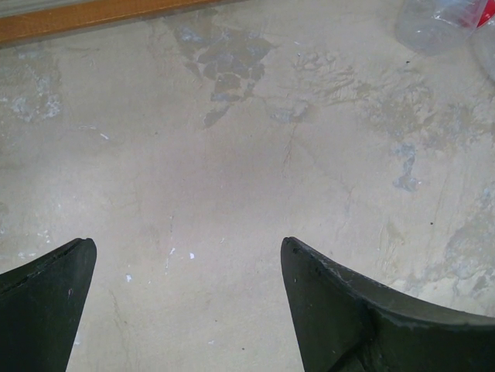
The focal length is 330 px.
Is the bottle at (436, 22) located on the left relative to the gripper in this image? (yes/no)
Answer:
no
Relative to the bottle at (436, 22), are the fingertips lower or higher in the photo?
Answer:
Lower.
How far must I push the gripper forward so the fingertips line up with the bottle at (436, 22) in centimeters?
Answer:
31.5 centimeters.
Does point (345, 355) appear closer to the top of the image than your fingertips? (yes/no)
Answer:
No.
